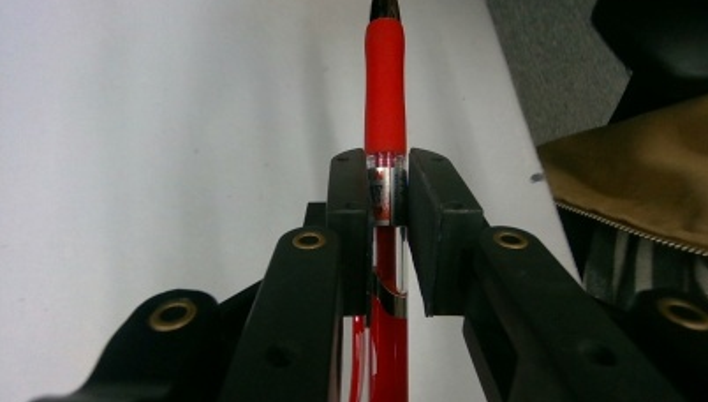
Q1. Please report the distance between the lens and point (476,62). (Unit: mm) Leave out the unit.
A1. 191

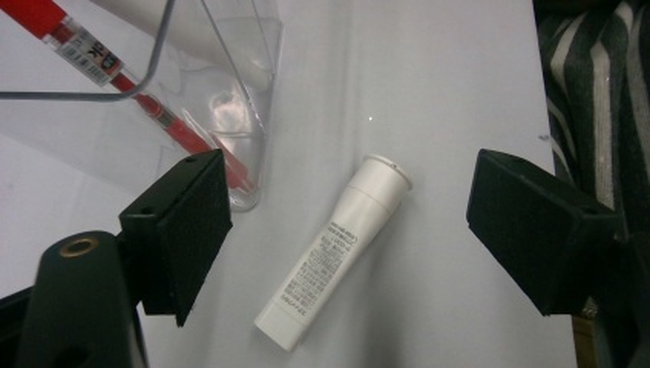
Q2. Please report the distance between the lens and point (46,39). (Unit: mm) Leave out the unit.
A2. 101

